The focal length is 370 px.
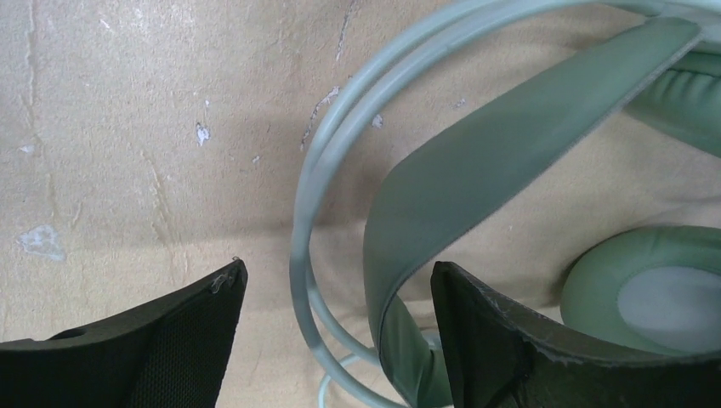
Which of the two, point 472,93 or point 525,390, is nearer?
point 525,390

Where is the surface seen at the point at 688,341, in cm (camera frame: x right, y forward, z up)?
(14.6, 16.4, -6.0)

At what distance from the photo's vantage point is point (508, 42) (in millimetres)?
151

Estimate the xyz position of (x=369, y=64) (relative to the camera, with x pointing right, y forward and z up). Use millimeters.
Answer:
(1, 145, 57)

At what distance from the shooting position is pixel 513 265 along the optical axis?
204 mm

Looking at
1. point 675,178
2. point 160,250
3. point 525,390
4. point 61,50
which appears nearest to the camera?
point 525,390

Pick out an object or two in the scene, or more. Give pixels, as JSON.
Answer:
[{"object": "mint headphones", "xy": [476, 170]}]

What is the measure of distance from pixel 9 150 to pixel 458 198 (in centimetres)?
17.0

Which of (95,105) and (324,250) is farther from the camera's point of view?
(324,250)

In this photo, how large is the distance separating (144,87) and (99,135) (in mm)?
27

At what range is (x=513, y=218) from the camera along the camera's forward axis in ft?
0.62

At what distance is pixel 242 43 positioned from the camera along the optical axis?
0.14 metres

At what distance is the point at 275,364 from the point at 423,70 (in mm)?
173

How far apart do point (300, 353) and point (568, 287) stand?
15.5 centimetres

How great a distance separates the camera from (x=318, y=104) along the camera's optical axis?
0.490 ft

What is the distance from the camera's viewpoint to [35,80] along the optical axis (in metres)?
0.13

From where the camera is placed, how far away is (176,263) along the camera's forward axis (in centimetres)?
17.0

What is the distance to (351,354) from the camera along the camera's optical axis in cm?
21.0
